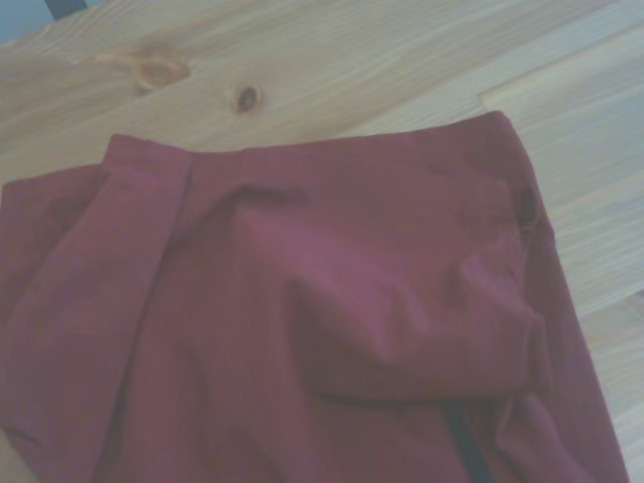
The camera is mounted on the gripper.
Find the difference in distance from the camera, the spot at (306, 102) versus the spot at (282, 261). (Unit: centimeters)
5.9 centimeters
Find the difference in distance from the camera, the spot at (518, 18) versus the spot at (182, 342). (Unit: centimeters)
7.1 centimeters
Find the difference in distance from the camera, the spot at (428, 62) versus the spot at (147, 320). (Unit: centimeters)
5.6 centimeters
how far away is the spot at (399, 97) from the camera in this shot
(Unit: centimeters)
38.3 centimeters
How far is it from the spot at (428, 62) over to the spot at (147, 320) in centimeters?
23.1 centimeters
